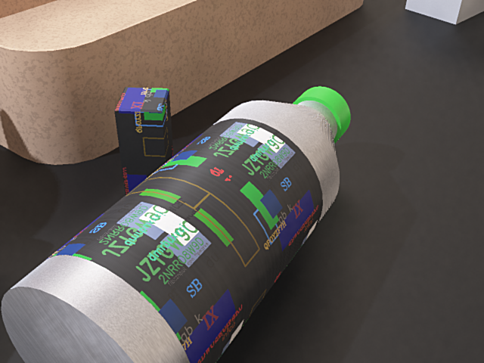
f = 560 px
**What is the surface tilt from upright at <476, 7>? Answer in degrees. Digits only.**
0

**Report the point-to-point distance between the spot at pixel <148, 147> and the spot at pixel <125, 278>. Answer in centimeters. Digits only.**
11.4

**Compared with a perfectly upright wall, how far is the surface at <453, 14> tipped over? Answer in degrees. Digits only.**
1

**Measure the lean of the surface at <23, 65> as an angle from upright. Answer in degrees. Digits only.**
0

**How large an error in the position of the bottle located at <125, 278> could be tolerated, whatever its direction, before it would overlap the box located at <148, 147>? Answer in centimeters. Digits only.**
1.6

